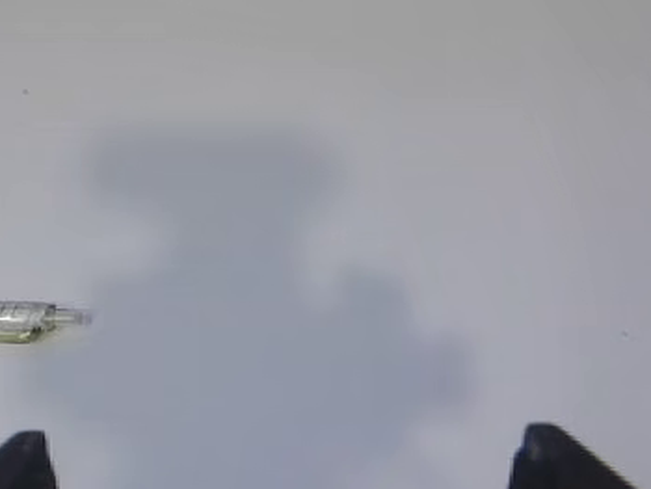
Input: Depth estimate for pixel (557, 324), please.
A: 201 mm B: 114 mm C: 355 mm
Output: C
Input: what's the real distance pixel (557, 324) to pixel (625, 110)
A: 45 mm B: 10 mm C: 96 mm D: 21 mm
Output: C
Input: Range to pixel (605, 170)?
A: 375 mm B: 182 mm
Output: A
Input: Give me the depth of pixel (376, 473).
A: 340 mm B: 211 mm
Output: A
Input: Could you work out the distance between pixel (105, 346) and pixel (376, 473)?
A: 51 mm B: 78 mm C: 34 mm D: 117 mm
Output: D
Input: What's the range from the camera to pixel (644, 125)?
A: 381 mm B: 730 mm
Output: A
